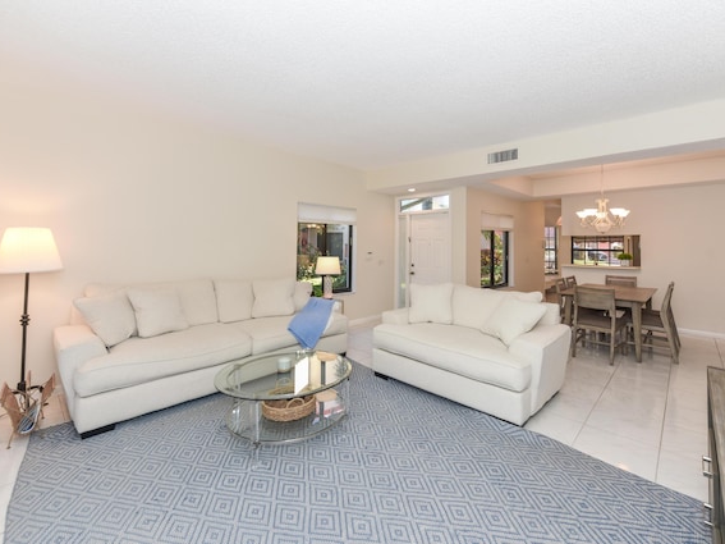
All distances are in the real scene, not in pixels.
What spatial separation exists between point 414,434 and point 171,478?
5.03 ft

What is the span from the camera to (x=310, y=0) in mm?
1827

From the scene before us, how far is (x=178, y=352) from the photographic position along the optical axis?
9.26 feet

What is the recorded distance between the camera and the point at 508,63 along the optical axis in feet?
7.70

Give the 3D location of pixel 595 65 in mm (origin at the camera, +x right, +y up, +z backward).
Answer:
(1648, 1453, -2341)

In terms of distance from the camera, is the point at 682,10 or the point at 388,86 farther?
the point at 388,86

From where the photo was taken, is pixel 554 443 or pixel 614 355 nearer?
pixel 554 443

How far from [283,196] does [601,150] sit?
3803 millimetres

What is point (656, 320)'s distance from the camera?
403cm

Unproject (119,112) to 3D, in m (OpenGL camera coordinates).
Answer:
(-2.40, 1.59, -3.51)

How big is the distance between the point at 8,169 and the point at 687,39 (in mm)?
5059

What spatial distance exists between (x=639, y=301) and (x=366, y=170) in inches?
168

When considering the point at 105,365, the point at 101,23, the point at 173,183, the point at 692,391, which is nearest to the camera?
the point at 101,23

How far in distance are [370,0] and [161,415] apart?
10.5ft

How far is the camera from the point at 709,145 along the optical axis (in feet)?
9.69

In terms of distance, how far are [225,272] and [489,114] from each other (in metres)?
3.45

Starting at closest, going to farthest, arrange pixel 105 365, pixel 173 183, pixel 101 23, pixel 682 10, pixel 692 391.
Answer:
pixel 682 10 < pixel 101 23 < pixel 105 365 < pixel 692 391 < pixel 173 183

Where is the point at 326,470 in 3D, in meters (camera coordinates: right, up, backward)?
(-0.21, -1.19, -2.06)

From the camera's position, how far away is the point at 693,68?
7.58 ft

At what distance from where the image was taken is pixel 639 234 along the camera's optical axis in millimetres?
5598

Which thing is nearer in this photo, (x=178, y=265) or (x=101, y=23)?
(x=101, y=23)

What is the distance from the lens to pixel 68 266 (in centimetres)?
330

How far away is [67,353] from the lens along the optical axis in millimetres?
2504
